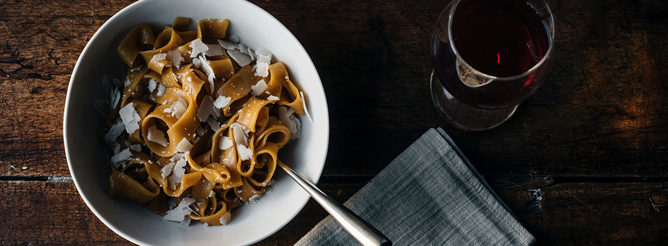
Input: Between the tagliatelle pasta at <196, 119> and the wine glass base at <466, 110>, how far is it?
[a] 0.331 m
[b] 0.480 m
[c] 0.157 m
[d] 0.228 m
Output: d
Input: For this image, is the tagliatelle pasta at <196, 119> less than 0.15 m away from the camera?
[a] Yes
[b] No
Output: b
Input: Find out if the wine glass base is farther than 0.98 m from the camera
[a] Yes
[b] No
Output: b
Input: What's the distance from my viewpoint to the surface at <0, 203>?
[a] 0.696 m
[b] 2.167 m
[c] 1.228 m
[d] 0.394 m
Output: d
Input: So how far away from us is the surface at <578, 171> in this picture?
[a] 0.143 m
[b] 0.084 m
[c] 0.242 m
[d] 0.410 m
Output: d
Input: How far apart, point to point, are the surface at <0, 203> and the surface at <66, 57>?
[a] 0.074 m
[b] 0.140 m
[c] 0.263 m
[d] 0.497 m
Output: b
Input: Depth of the surface at <66, 57> from the viewer?
[a] 0.394 m
[b] 0.240 m
Output: a
